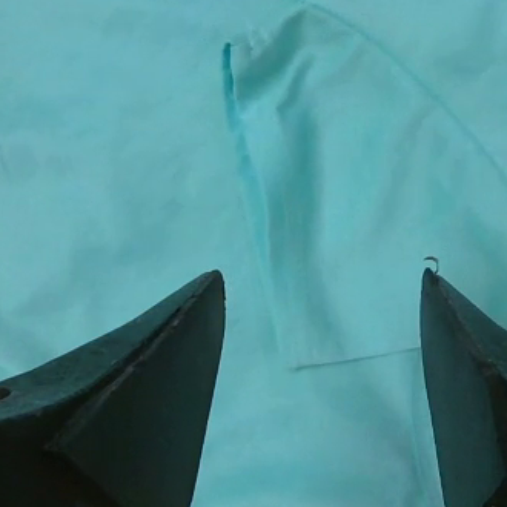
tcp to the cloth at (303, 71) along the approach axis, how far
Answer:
Approx. 14.9 cm.
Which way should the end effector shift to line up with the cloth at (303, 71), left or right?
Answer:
The answer is left.
